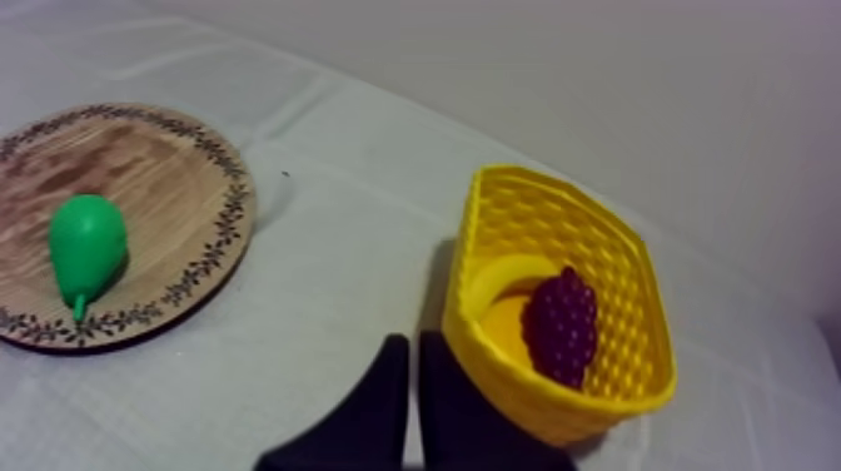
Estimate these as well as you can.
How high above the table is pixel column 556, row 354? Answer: Approximately 1.2 inches
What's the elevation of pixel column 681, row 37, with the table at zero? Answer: Approximately 9.7 inches
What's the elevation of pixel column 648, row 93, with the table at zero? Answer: Approximately 6.2 inches
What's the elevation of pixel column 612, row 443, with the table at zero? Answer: Approximately 0.0 inches
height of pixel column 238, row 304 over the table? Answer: Approximately 0.0 inches
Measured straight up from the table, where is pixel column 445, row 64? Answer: Approximately 2.6 inches
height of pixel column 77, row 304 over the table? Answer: Approximately 0.9 inches
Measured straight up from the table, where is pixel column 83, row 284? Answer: Approximately 1.3 inches
